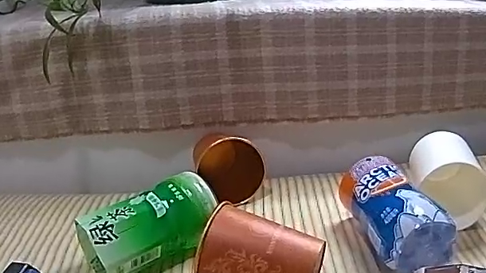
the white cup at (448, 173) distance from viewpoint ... 42 cm
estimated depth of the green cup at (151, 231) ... 39 cm
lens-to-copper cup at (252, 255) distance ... 34 cm
